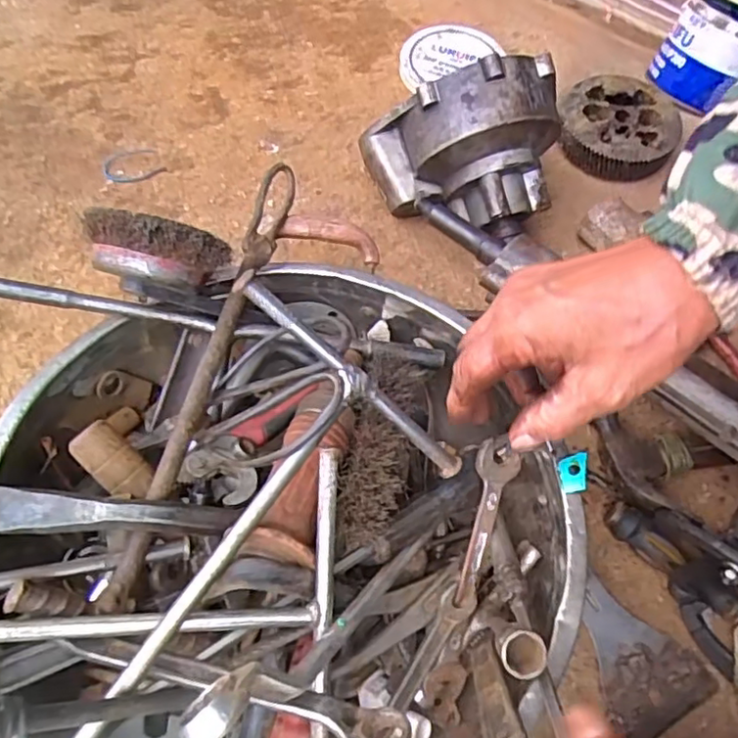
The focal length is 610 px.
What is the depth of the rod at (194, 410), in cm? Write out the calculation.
Endpoints: (287, 166), (110, 614)
Physical size ≈ 27.7 cm
Size in pixels = √((287 − 110)² + (614 − 166)²) = 482 px
Depth = focal length × physical size / size in pixels = 610 × 27.7 / 482 = 35.1 cm
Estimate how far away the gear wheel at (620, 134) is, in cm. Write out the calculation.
Endpoints: (561, 128), (682, 128)
Physical size ≈ 13.1 cm
Size in pixels = 682 − 561 = 121 px
Depth = focal length × physical size / size in pixels = 610 × 13.1 / 121 = 66.0 cm
